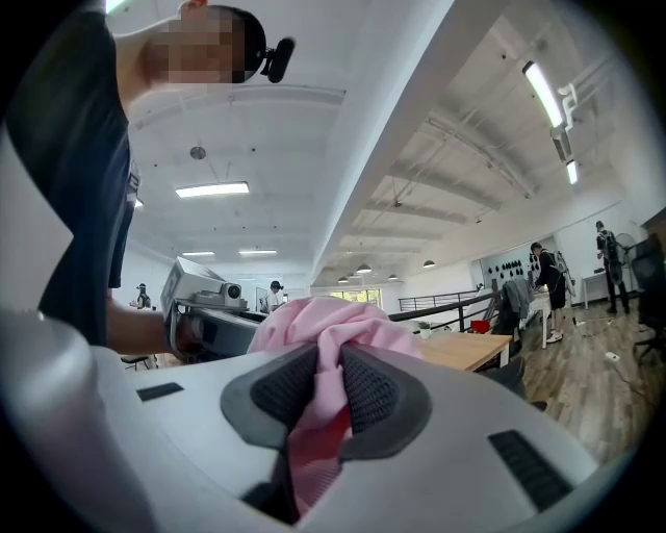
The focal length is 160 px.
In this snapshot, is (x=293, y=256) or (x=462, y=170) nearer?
(x=462, y=170)

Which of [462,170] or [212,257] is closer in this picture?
[462,170]

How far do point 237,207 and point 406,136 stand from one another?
4246 millimetres

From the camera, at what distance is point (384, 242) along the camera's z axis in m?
6.12

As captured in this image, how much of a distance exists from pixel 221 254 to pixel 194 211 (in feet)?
7.97

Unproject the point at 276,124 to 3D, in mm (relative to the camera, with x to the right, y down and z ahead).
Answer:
(-811, -2080, 1782)

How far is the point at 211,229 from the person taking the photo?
177.54 inches

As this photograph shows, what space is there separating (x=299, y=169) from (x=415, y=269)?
594.9cm

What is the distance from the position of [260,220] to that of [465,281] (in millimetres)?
7641

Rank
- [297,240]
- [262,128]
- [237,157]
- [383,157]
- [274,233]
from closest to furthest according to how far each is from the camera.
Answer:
[383,157], [262,128], [237,157], [274,233], [297,240]

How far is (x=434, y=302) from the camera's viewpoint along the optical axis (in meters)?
5.66

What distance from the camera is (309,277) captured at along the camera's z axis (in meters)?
6.17

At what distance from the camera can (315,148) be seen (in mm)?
2337

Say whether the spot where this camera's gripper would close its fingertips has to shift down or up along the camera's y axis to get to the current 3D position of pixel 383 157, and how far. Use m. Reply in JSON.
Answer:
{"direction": "up", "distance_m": 0.838}

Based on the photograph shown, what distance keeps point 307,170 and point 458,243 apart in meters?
6.01

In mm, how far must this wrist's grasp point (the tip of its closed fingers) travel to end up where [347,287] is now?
6359

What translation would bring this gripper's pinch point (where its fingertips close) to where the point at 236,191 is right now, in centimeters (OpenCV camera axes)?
(-141.8, -118.3, 192.8)

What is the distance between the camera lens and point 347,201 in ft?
4.93

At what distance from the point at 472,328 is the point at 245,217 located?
5539 mm

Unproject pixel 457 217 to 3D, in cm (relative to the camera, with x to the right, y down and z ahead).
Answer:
(454.0, -177.5, 468.7)

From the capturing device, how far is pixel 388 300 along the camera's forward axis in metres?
6.43

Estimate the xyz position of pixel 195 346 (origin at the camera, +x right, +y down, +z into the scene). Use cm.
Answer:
(-16.2, 9.5, 14.1)

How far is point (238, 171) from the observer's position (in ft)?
8.41

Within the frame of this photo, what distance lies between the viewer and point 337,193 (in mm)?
1923

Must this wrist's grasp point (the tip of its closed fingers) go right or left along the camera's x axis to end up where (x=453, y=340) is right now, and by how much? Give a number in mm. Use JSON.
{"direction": "right", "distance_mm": 1069}

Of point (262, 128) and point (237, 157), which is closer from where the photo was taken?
point (262, 128)

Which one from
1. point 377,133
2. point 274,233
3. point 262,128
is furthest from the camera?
point 274,233
